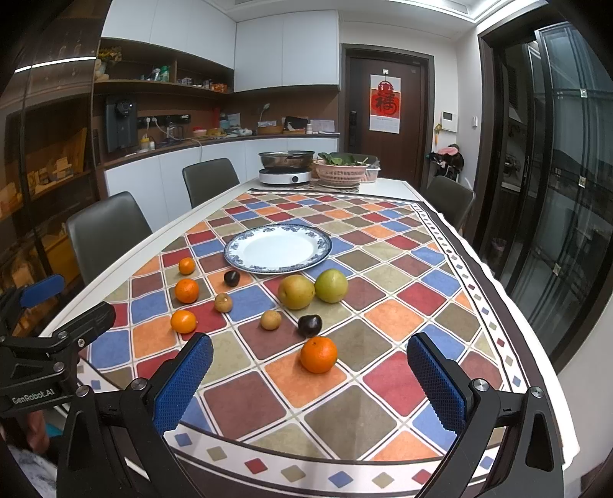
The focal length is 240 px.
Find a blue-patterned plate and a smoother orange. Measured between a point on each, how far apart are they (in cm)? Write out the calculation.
Blue-patterned plate: at (282, 248), depth ≈ 49.1 cm
Smoother orange: at (318, 353), depth ≈ 23.0 cm
Gap in the image plane ≈ 14.2 cm
Depth gap = 49.1 - 23.0 = 26.1 cm
Total distance = sqrt(gap in the image plane^2 + depth gap^2) = sqrt(14.2^2 + 26.1^2) = 29.7 cm
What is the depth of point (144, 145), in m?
1.19
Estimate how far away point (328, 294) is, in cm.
32.4
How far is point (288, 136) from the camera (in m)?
1.96
